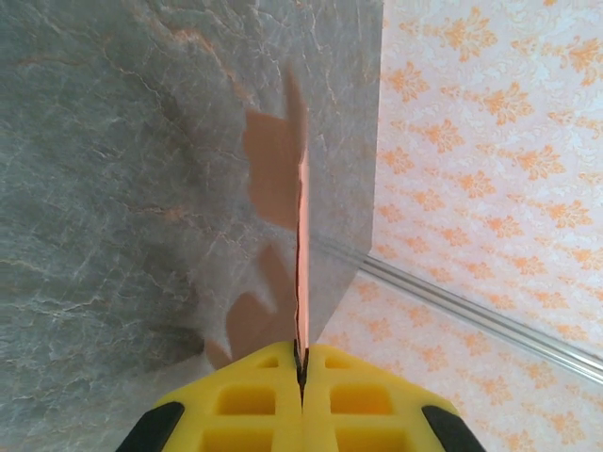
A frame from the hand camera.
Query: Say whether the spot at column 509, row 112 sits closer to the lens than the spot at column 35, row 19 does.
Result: no
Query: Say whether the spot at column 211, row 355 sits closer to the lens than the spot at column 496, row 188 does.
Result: yes
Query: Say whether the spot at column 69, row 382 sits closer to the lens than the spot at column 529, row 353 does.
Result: yes
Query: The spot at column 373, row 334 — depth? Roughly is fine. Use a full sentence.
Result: The spot at column 373, row 334 is at a depth of 804 mm.
